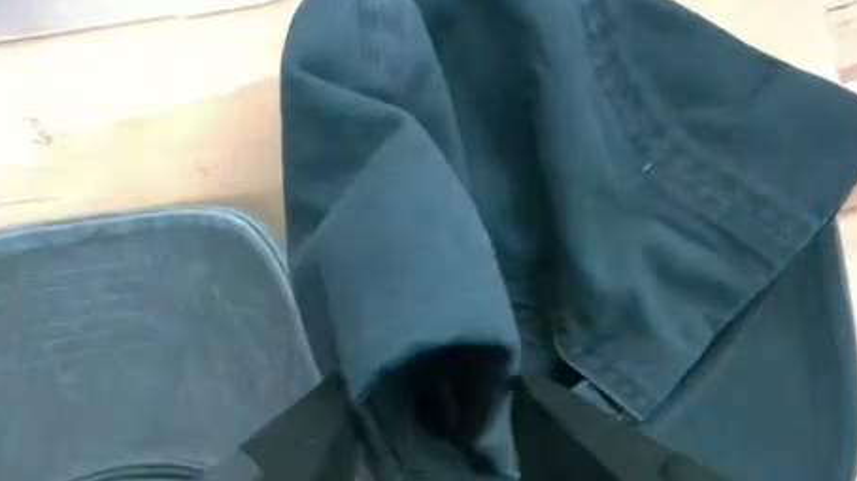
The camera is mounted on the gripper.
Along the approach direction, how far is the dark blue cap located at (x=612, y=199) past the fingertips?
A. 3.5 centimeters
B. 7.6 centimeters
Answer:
B. 7.6 centimeters
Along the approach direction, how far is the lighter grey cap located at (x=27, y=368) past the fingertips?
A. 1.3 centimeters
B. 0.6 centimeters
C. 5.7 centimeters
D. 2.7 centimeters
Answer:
C. 5.7 centimeters
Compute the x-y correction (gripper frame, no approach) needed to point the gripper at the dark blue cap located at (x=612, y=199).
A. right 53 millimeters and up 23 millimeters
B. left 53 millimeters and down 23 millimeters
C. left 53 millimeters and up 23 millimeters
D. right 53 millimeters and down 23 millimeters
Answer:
A. right 53 millimeters and up 23 millimeters
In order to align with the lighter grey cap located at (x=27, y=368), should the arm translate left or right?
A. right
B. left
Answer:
B. left
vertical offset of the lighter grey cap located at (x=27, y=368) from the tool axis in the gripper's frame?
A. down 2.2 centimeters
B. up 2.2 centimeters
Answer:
A. down 2.2 centimeters
